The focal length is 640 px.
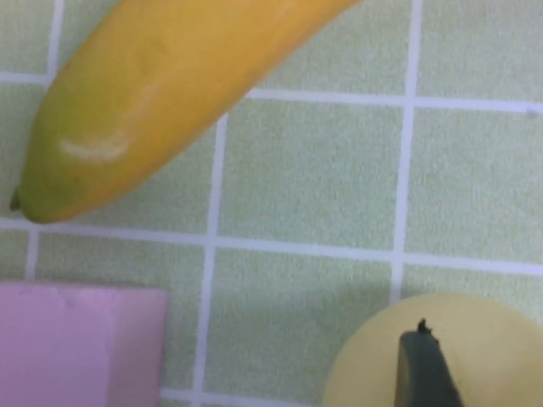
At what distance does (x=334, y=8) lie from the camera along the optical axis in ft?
0.46

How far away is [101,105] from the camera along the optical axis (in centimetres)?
13.9

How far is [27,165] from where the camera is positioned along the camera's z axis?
0.497 ft

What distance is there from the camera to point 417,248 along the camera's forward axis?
15.6 centimetres

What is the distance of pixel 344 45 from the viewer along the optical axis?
16.3cm

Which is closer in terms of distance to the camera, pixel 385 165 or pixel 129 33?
pixel 129 33

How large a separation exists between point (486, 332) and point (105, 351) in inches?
2.94

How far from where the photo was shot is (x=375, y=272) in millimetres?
157

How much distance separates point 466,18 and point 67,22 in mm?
103

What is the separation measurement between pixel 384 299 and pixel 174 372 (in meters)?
0.06

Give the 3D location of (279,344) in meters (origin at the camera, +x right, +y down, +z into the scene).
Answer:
(0.002, 0.035, 0.157)

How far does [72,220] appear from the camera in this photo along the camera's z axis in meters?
0.17

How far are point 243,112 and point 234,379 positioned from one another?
6.8 cm

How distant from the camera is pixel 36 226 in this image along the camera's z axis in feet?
0.55

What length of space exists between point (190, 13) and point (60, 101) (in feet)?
0.12

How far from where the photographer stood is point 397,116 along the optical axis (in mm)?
160

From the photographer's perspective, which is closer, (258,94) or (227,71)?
(227,71)

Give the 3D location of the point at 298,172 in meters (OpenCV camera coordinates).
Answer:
(0.007, -0.008, 0.161)

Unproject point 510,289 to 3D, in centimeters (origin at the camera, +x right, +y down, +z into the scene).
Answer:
(5.7, 2.1, 15.2)

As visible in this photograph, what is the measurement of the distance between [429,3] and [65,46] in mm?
95
